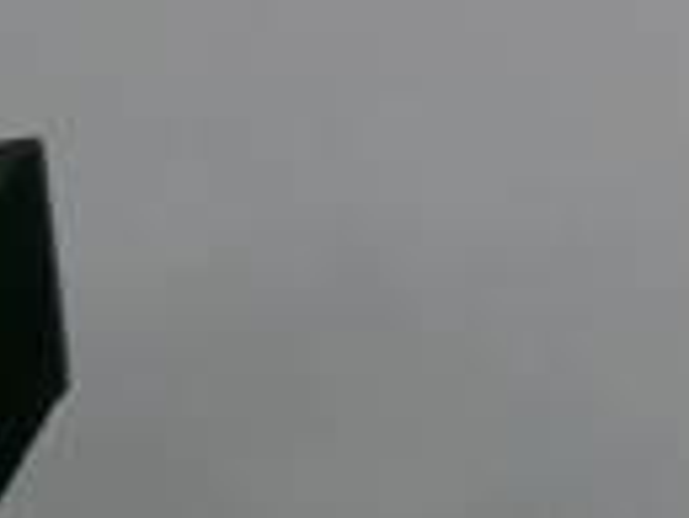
How far does the camera sit from the spot at (504, 120)? Use a full sentence.
In this image, the depth of the spot at (504, 120) is roughly 0.264 meters.

What's the z-distance of the spot at (24, 403) from the camera? Use a full sentence.
The range from the camera to the spot at (24, 403) is 0.094 meters.

How long would a straight line from the spot at (504, 365) to the spot at (98, 66) be? Use a full sentence.
The direct distance between the spot at (504, 365) and the spot at (98, 66) works out to 0.121 meters.

What's farther from the viewpoint: the spot at (269, 451) or the spot at (590, 125)? Use a full sentence.
Of the spot at (269, 451) and the spot at (590, 125), the one with the larger depth is the spot at (590, 125).

In three-dimensional space, how far apart are the spot at (269, 451) and the spot at (24, 403)? Use a full sentence.
The spot at (269, 451) and the spot at (24, 403) are 0.113 meters apart.

